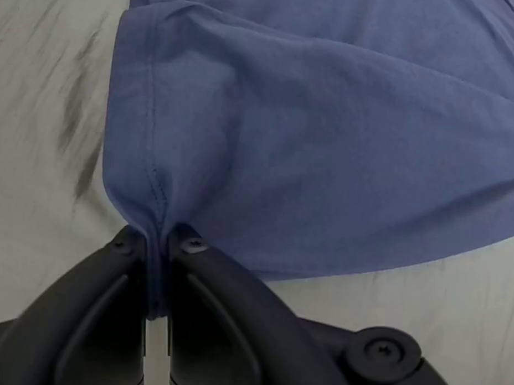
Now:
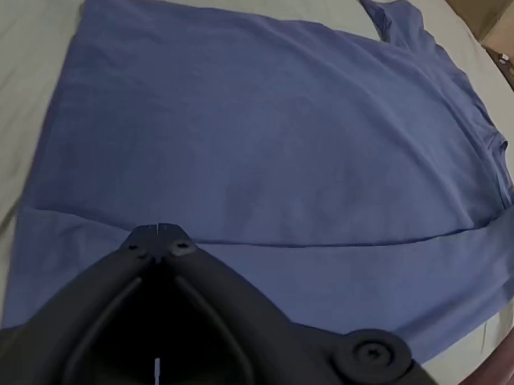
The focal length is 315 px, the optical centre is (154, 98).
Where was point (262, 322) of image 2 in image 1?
on the gripper
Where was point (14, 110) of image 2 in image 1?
[64, 47]
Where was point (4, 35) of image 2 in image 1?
out of view
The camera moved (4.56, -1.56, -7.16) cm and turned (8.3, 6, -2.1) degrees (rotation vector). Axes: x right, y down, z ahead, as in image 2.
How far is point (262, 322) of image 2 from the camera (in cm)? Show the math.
Match in image 1: it moves with the camera, so can't triangulate
Depth by eye ≈ 5.4 cm
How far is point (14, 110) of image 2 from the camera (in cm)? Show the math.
Match in image 1: (64, 47)
Lens distortion: too large to triangulate
Depth by eye ≈ 23.7 cm
